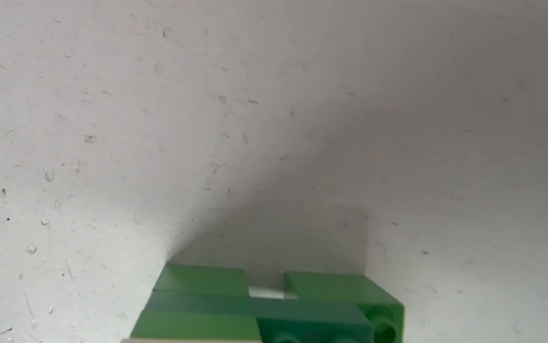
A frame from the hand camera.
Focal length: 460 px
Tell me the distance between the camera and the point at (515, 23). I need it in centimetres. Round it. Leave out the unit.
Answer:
20
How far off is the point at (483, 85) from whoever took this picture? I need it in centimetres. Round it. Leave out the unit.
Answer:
19
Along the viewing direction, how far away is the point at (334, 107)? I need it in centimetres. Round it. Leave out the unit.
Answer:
19
